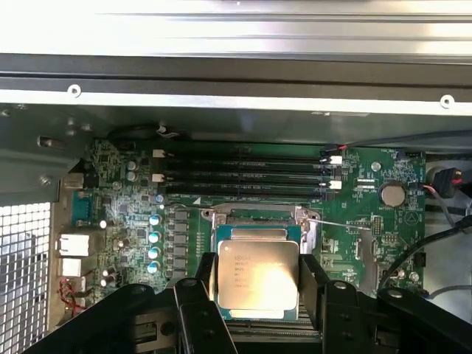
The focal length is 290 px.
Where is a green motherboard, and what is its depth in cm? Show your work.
Pixel: (161, 193)
Edges: (72, 220), (423, 216)
Size in the image = √((423 − 72)² + (220 − 216)²) = 351 px
True size ≈ 30.9 cm
Distance from the camera = focal length × true size ÷ size in the image = 290 × 30.9 ÷ 351 = 25.5 cm
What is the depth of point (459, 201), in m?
0.270
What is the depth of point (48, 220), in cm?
22.2
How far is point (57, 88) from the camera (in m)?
0.110
